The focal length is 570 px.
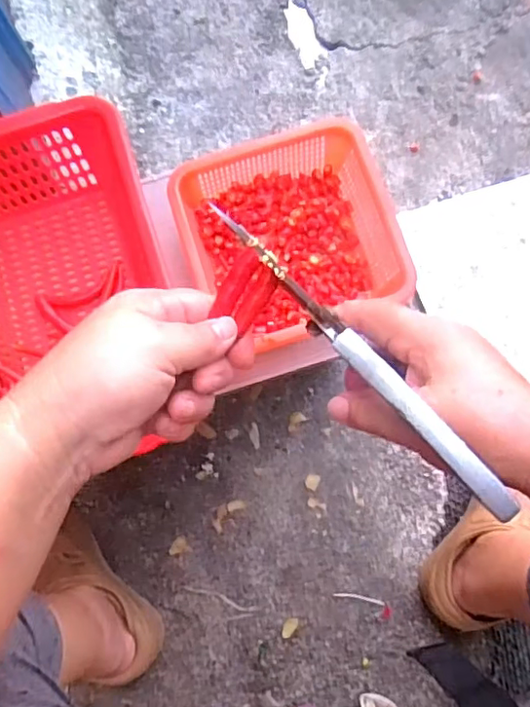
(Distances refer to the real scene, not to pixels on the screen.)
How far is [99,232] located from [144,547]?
15.15 inches

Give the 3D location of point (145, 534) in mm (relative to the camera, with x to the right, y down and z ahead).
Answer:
(-146, 222, 697)

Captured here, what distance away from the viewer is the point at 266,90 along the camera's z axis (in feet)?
2.68

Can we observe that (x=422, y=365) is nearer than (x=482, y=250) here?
Yes

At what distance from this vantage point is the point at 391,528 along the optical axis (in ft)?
2.28

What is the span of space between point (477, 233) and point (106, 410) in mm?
665

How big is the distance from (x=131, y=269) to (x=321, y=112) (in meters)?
0.44

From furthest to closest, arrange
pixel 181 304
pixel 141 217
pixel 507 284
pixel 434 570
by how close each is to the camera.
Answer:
pixel 507 284 > pixel 434 570 > pixel 141 217 > pixel 181 304

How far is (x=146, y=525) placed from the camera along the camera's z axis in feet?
2.30

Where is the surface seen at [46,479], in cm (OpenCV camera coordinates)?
(-9.2, 5.3, 23.9)

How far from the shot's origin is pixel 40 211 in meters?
0.55

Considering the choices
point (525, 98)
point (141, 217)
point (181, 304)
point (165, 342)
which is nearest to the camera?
point (165, 342)

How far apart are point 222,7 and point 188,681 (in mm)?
917

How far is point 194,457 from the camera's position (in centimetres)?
71.0

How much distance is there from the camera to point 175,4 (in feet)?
2.77

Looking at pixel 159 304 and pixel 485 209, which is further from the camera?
pixel 485 209

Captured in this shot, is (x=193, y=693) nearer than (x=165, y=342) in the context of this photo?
No

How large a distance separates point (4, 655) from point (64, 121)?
0.40m

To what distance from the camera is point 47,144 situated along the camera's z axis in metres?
0.49

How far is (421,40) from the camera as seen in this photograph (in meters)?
0.85

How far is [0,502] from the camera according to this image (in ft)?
0.74

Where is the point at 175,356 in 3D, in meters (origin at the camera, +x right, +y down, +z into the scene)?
(-0.041, 0.002, 0.261)

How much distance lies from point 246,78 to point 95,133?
40.6cm
